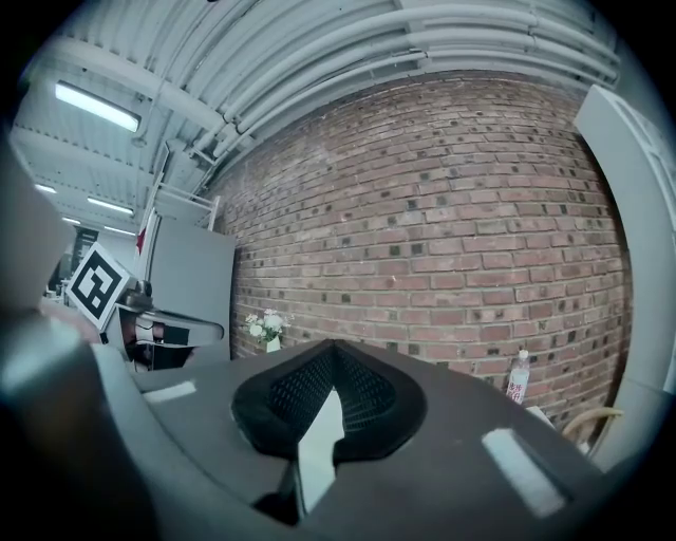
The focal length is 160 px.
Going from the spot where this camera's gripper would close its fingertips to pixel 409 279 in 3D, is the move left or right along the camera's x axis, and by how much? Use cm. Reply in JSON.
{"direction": "right", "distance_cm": 25.8}

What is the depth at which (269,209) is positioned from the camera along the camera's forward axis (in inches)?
37.88

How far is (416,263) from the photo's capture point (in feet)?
1.728

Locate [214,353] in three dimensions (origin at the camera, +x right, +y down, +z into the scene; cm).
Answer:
(-77.8, 56.0, 79.3)

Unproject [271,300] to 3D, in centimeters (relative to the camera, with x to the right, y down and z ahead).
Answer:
(-35.8, 19.3, 82.8)

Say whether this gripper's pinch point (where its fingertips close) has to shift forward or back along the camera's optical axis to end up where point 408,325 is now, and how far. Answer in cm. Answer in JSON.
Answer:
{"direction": "forward", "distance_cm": 40.3}

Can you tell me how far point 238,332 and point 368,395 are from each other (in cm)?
119.5

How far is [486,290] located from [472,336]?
15.8cm

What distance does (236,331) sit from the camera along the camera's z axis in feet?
3.176

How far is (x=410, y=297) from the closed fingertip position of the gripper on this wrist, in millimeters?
492

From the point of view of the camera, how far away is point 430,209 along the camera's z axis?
0.525 metres

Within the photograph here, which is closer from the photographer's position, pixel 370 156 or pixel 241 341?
pixel 370 156

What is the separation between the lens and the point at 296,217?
32.76 inches

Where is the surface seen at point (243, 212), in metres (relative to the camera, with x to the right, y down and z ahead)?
(-0.746, -0.416, 1.132)

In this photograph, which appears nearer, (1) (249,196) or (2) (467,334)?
(2) (467,334)

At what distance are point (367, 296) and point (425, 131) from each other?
0.798 meters

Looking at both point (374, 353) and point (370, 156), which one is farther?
point (370, 156)

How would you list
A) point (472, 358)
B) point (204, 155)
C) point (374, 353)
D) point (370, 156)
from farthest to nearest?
point (204, 155)
point (370, 156)
point (472, 358)
point (374, 353)

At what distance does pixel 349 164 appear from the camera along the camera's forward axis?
724 mm

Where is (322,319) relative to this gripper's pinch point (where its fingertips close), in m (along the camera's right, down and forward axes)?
(-0.057, 0.180, 0.560)

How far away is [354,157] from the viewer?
716mm

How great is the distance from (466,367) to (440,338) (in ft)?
0.458

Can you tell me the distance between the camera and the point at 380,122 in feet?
2.220

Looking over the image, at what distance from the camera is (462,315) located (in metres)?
0.432

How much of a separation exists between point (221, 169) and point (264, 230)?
172.7cm

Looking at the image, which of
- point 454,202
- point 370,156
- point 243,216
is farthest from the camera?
point 243,216

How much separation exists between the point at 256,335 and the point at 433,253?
2.484 ft
